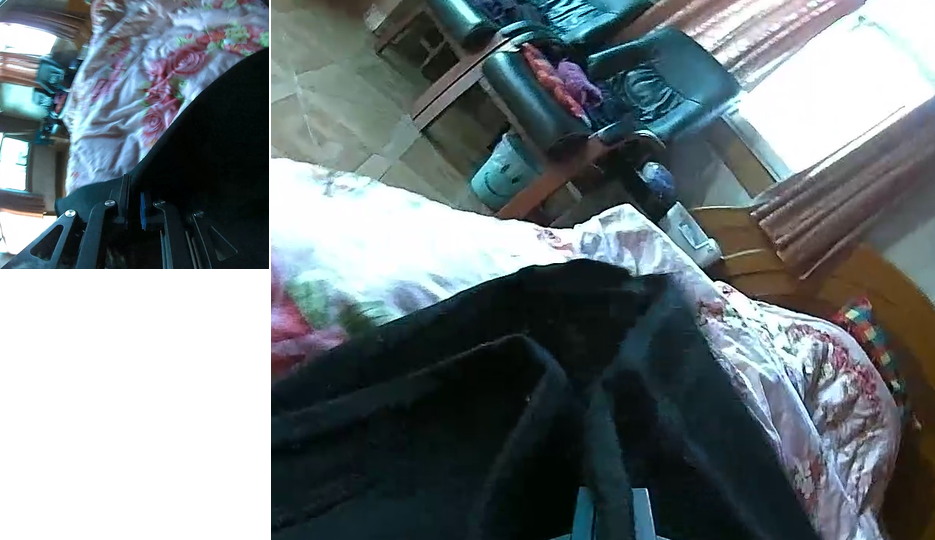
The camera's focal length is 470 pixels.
Operator: What depth would a depth sensor at the camera report for the pale bucket at x=503, y=176? Measure in feet. Round it.
Robot: 6 ft.
Operator: Compare the depth of pixel x=366, y=152 and pixel x=766, y=140; which is closer to the camera?
Robot: Pixel x=366, y=152.
Operator: Determine whether pixel x=485, y=206 or pixel x=835, y=477 is closer to the camera.
Robot: Pixel x=835, y=477.
Operator: In this picture, how far from the camera is pixel x=648, y=147? Measure in feet. Round it.
Robot: 6 ft.
Operator: Say which is nearer to the lens: pixel x=406, y=62 or pixel x=812, y=370.
Robot: Pixel x=812, y=370.
